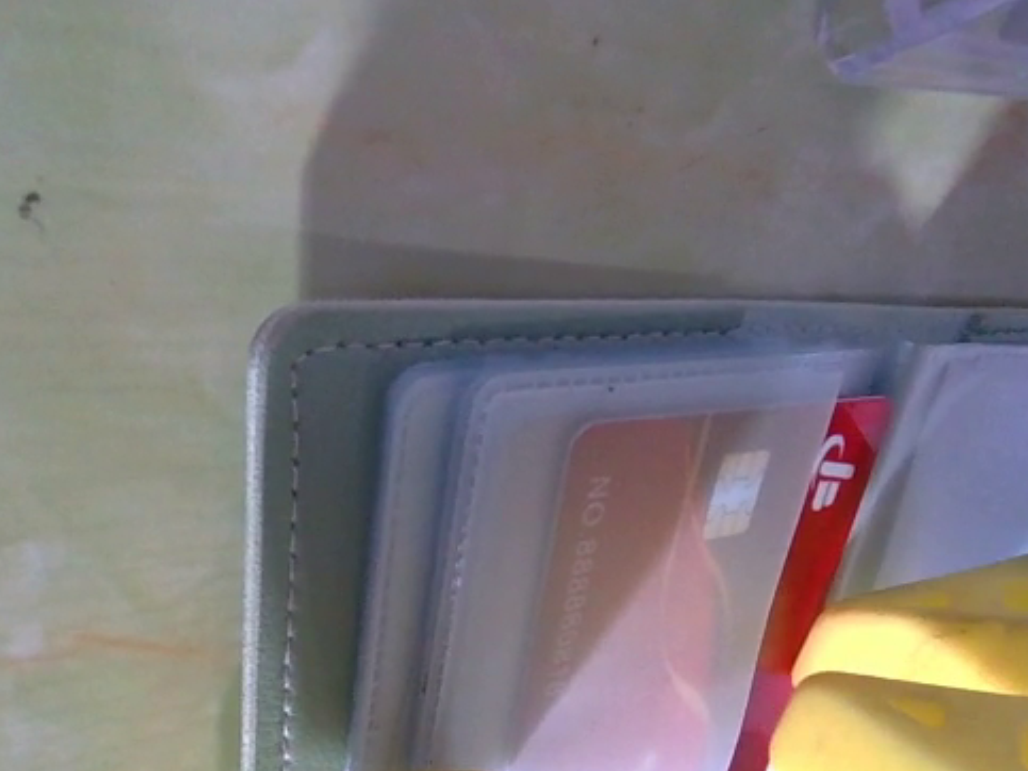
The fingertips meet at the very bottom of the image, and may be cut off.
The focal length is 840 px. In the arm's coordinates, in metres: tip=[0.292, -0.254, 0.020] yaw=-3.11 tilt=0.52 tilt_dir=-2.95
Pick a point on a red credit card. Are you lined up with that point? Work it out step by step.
Red credit card: at (856, 429)
Where the gripper would land: (443, 765)
Offset right in the image ≈ 0.058 m
Offset up in the image ≈ 0.031 m
Image right, in the arm's axes = (cos(yaw), sin(yaw)) = (cos(-3.11), sin(-3.11)) = (-1.000, -0.032)
Image up, in the arm's axes = (-sin(yaw), cos(yaw)) = (0.032, -1.000)
Move = offset right * image right + offset up * image up = 0.058 * (-1.000, -0.032) + 0.031 * (0.032, -1.000) = (-0.057, -0.033) m
Goal = tip + move = (0.292, -0.254) + (-0.057, -0.033) = (0.235, -0.287) m
Length of the move = sqrt((-0.057)^2 + (-0.033)^2) = 0.066 m
Lined up (within 0.02 m)? 0.066 >= 0.02, so no
